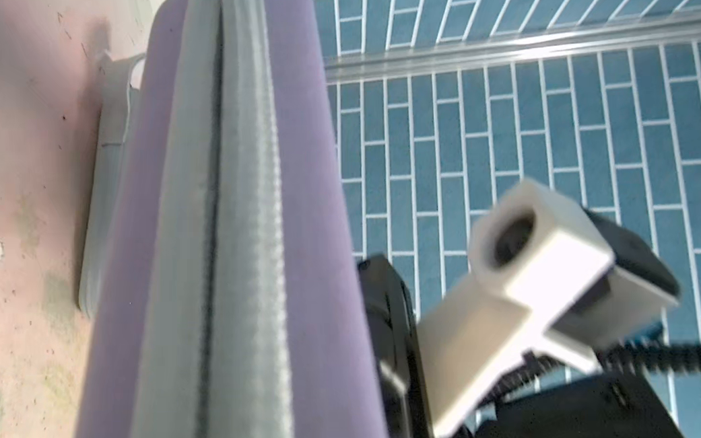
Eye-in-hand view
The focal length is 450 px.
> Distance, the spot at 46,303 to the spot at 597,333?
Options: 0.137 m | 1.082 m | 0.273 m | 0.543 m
0.273 m
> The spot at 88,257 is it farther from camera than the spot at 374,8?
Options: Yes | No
No
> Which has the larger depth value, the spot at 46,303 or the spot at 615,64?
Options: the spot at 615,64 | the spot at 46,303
the spot at 615,64
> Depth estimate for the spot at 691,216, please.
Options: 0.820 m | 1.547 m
0.820 m
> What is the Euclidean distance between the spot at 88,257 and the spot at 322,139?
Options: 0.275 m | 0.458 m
0.275 m
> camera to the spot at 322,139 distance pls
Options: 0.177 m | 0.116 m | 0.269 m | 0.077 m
0.077 m
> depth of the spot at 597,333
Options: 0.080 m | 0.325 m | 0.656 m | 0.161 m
0.161 m
